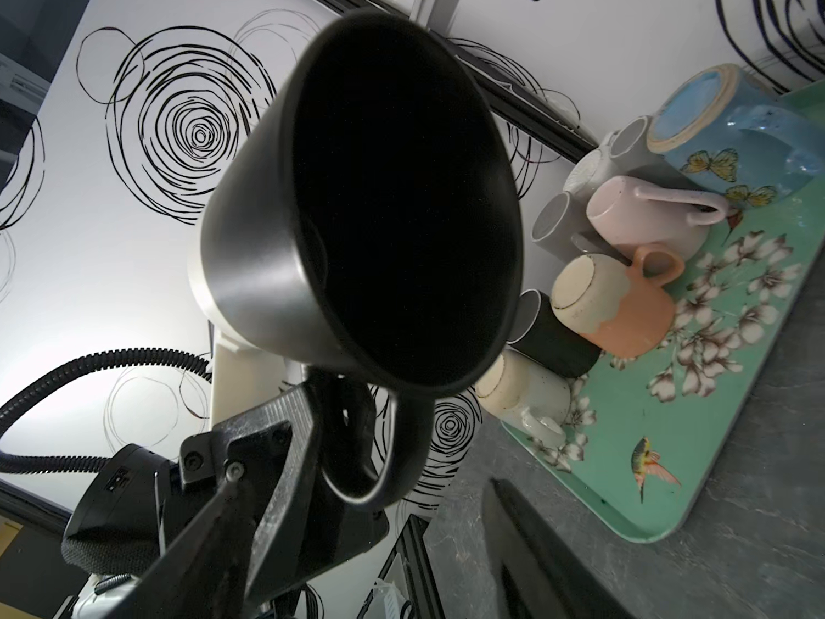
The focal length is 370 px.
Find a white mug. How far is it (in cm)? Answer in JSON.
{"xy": [523, 393], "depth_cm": 46.8}
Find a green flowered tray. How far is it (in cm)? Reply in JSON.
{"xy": [655, 405], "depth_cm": 37.0}
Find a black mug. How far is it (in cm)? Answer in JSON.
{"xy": [542, 338], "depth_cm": 46.8}
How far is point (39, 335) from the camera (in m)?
0.67
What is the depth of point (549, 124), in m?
0.68
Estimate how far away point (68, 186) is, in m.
0.66
